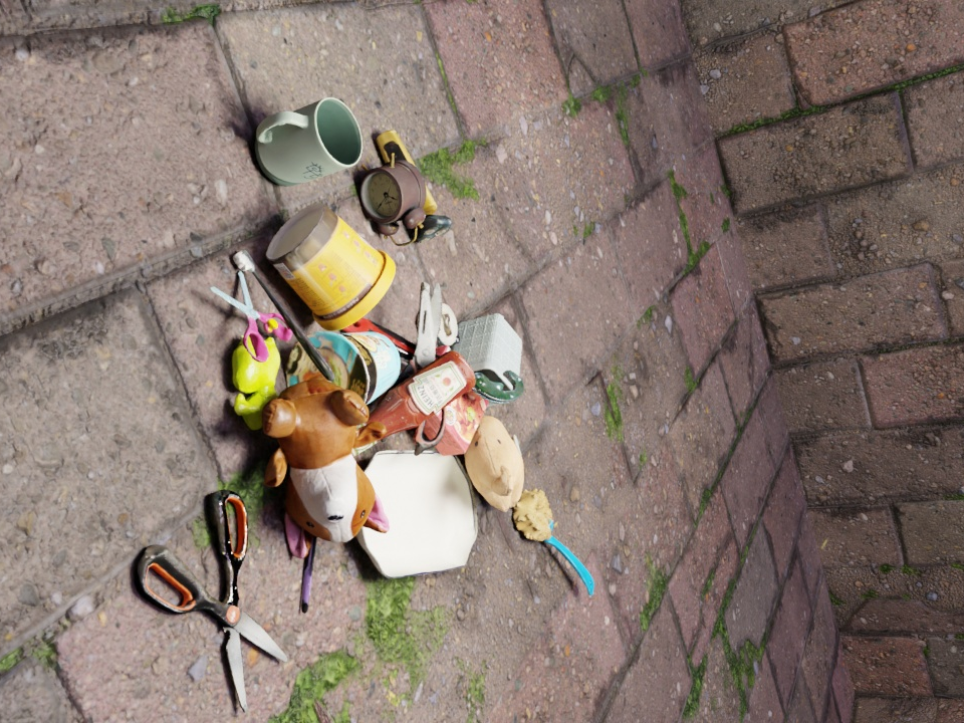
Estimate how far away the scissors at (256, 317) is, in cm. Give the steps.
Opposite edges: (215, 286), (260, 362)
Real size across the line of sight ≈ 9.7 cm
Apparent size = √((260 − 215)² + (362 − 286)²) = 88 px
Focal length ≈ 920 px
Distance = focal length × real size ÷ apparent size = 920 × 9.7 ÷ 88 = 101.4 cm
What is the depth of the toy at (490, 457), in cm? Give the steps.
Opposite edges: (494, 417), (494, 508)
Real size across the line of sight ≈ 12.9 cm
Apparent size = 508 − 417 = 91 px
Distance = focal length × real size ÷ apparent size = 920 × 12.9 ÷ 91 = 130.4 cm
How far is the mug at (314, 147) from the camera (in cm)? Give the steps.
Opposite edges: (256, 159), (359, 126)
Real size across the line of sight ≈ 12.6 cm
Apparent size = √((359 − 256)² + (159 − 126)²) = 108 px
Distance = focal length × real size ÷ apparent size = 920 × 12.6 ÷ 108 = 107.3 cm
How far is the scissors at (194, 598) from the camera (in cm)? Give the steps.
Opposite edges: (133, 571), (246, 707)
Real size across the line of sight ≈ 18.2 cm
Apparent size = √((246 − 133)² + (707 − 571)²) = 177 px
Distance = focal length × real size ÷ apparent size = 920 × 18.2 ÷ 177 = 94.6 cm
